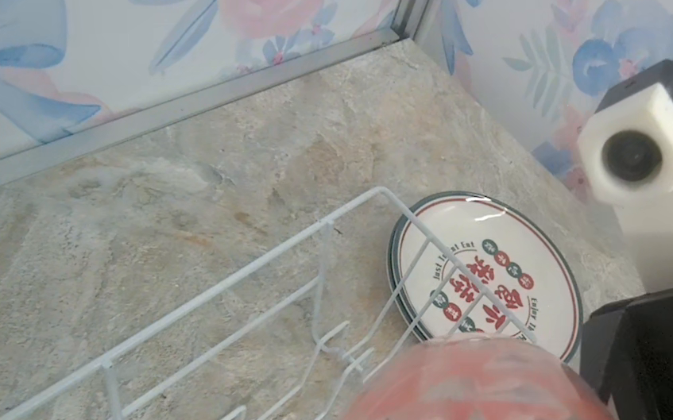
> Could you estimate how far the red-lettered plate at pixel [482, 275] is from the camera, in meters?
About 0.50m
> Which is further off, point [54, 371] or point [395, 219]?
Point [395, 219]
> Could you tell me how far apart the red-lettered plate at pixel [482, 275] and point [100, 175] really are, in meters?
About 0.32m
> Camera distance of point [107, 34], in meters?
About 0.49m
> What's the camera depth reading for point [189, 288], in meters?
About 0.43m
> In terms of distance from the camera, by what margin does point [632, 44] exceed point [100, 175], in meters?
About 0.11m
